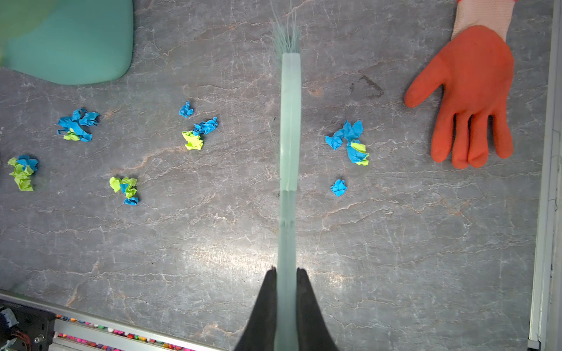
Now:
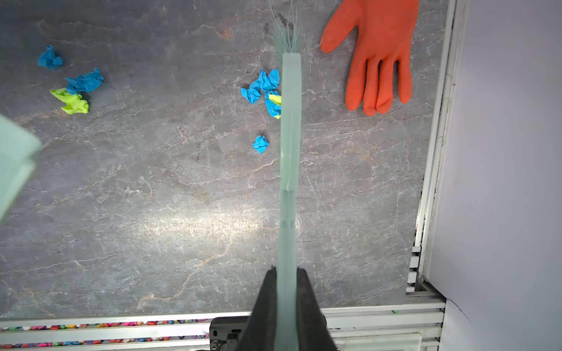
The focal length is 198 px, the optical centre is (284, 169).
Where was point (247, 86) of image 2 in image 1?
[331, 134]
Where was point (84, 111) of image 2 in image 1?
[199, 148]
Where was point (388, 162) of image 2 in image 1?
[484, 221]
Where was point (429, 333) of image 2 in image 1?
out of view
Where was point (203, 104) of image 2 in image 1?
hidden
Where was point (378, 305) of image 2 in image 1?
out of view
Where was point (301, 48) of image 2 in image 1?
[384, 103]
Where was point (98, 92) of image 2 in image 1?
[211, 134]
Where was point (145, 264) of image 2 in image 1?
[216, 290]
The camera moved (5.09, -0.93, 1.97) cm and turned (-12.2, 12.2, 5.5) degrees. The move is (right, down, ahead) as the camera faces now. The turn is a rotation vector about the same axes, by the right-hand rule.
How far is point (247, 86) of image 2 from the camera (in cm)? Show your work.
In image 1: (331, 134)
Lens distortion: small
Without the rotation = (331, 134) rotated by (12.2, -12.2, -5.5) degrees = (284, 87)
Shift in x = 284 - 247 = 37 px
Pixels from centre = 284 - 284 = 0 px
Depth = (focal length · move right - pixels from centre · move ahead) / shift = (198 · 5.09 - 0 · 1.97) / 37 = (1007.82 - 0) / 37 = 1007.82 / 37 = 27.2 cm
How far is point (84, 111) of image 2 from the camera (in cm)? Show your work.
In image 1: (199, 148)
Lens distortion: small
Without the rotation = (199, 148) rotated by (12.2, -12.2, -5.5) degrees = (133, 110)
Shift in x = 133 - 84 = 49 px
Pixels from centre = 133 - 284 = -151 px
Depth = (focal length · move right - pixels from centre · move ahead) / shift = (198 · 5.09 - (-151) · 1.97) / 49 = (1007.82 - (-297.47)) / 49 = 1305.29 / 49 = 26.6 cm
